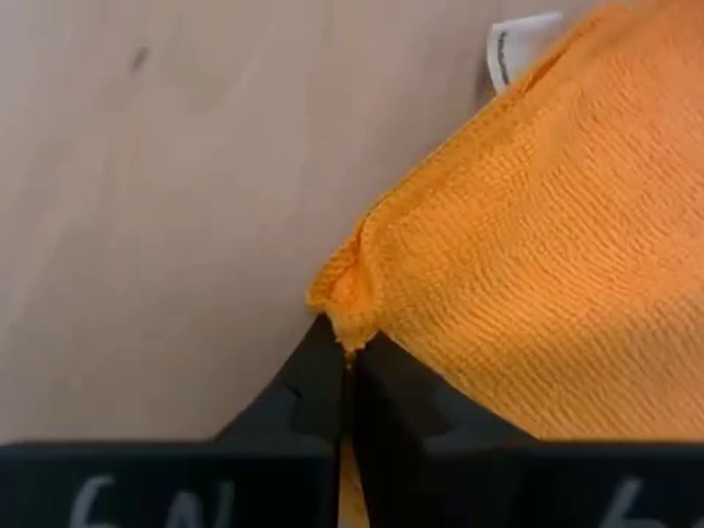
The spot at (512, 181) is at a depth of 0.108 meters.
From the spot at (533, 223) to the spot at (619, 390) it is 0.039 meters.
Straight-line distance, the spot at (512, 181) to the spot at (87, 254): 0.089 meters.
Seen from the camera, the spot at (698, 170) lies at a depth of 0.112 meters.
